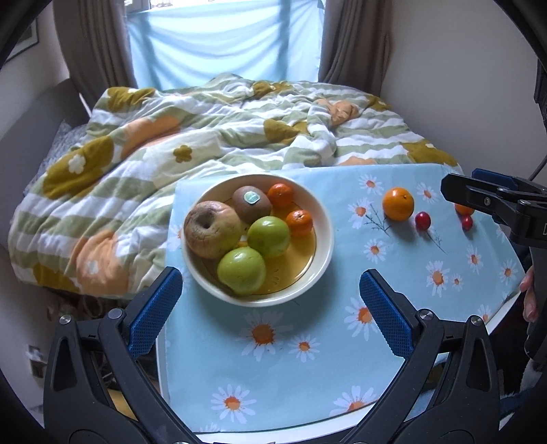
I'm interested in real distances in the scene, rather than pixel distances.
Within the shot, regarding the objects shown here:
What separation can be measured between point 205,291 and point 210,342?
67mm

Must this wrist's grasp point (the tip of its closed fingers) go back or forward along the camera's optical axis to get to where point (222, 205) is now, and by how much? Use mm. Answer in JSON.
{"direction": "forward", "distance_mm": 116}

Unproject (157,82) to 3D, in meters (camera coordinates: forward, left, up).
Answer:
(1.115, 0.804, 0.887)

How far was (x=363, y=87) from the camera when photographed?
124.9 centimetres

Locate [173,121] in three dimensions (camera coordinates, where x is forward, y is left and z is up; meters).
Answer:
(0.708, 0.385, 0.343)

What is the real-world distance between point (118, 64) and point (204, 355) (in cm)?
147.6

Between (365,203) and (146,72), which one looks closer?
(365,203)

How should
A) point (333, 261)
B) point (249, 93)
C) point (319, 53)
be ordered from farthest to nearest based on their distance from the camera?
point (319, 53) → point (249, 93) → point (333, 261)

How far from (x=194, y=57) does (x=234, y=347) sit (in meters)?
1.515

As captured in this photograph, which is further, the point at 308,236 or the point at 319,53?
the point at 319,53

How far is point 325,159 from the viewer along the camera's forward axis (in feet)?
2.045

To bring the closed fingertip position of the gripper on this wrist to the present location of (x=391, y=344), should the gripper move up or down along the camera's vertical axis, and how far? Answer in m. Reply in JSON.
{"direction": "down", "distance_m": 0.024}

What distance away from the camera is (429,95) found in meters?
0.766

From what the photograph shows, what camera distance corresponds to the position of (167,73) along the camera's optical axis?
108.6 cm

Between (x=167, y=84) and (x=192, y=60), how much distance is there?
0.806ft

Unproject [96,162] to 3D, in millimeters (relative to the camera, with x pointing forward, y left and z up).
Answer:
(547, 628, 168)

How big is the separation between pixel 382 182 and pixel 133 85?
1.455 metres

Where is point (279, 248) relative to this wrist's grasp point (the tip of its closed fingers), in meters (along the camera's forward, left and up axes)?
(0.111, -0.009, -0.011)

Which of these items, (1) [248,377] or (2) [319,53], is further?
(2) [319,53]

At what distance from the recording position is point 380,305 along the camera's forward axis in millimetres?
82

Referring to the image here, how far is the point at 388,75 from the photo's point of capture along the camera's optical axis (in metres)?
1.032

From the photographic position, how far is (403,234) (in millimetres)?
302

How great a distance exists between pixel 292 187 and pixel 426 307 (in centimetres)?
28.1

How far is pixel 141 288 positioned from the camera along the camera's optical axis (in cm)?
44.8

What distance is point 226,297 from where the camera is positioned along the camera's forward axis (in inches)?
8.22

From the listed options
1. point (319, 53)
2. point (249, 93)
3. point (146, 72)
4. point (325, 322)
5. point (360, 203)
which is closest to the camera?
point (325, 322)

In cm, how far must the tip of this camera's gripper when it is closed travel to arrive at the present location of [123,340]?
9.7
